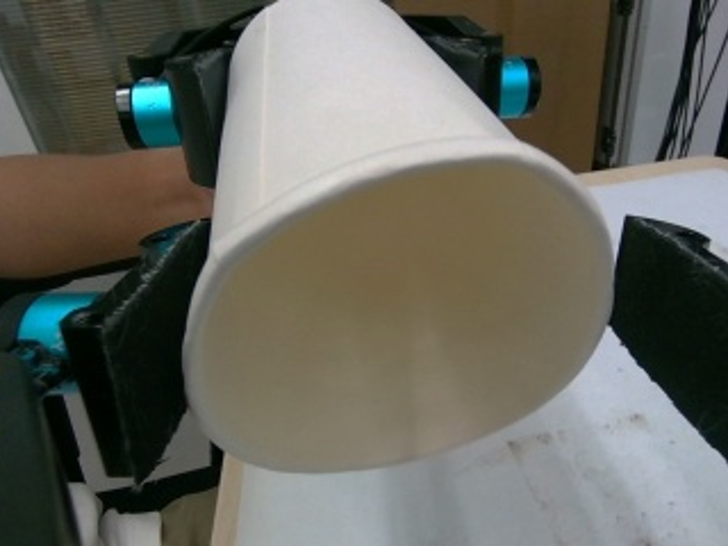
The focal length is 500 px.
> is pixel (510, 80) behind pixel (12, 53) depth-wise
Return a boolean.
False
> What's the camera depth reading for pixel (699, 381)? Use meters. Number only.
0.076
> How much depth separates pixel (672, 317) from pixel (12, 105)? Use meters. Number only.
1.507
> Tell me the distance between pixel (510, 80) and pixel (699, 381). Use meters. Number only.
0.082
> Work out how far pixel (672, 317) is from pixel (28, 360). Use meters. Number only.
0.102
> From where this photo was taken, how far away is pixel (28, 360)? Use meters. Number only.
0.072
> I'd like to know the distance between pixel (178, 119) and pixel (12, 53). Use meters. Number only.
1.843
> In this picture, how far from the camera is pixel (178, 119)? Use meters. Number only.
0.119
